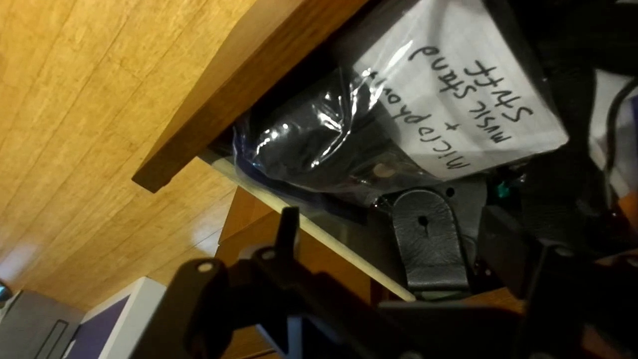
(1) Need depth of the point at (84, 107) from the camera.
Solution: Approx. 140.0 centimetres
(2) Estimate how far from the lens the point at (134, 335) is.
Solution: Approx. 218.2 centimetres
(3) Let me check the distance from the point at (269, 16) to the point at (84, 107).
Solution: Approx. 151.3 centimetres
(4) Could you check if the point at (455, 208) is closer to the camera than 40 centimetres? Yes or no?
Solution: Yes
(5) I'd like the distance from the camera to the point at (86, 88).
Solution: Approx. 133.6 centimetres
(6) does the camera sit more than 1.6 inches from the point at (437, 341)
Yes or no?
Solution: Yes
